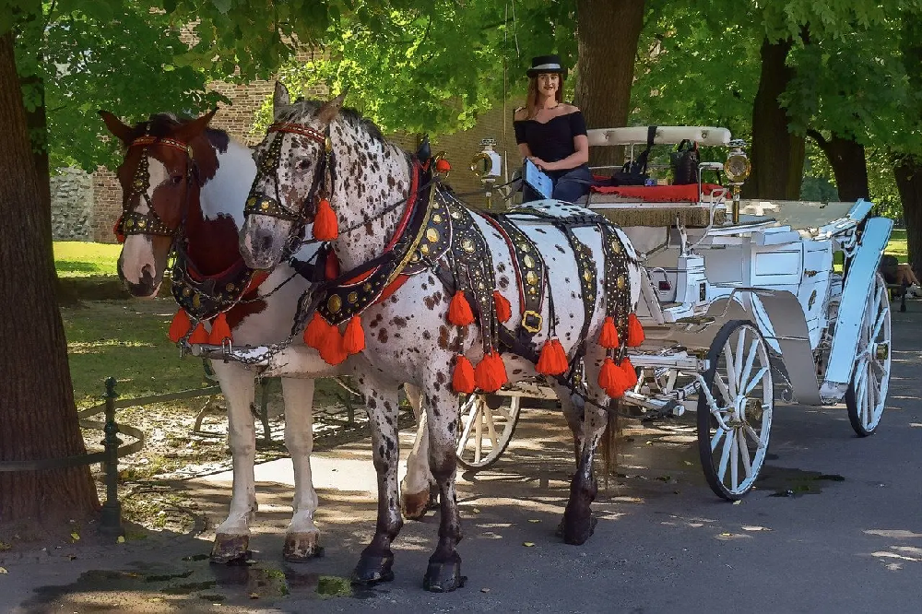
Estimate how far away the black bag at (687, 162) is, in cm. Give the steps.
Edge pixels: (685, 139), (685, 184)
Real size ≈ 32.2 cm
Size in pixels = 184 - 139 = 45 px
Focal length ≈ 1200 px
Depth = focal length · real size / size in pixels = 1200 · 32.2 / 45 = 858.7 cm
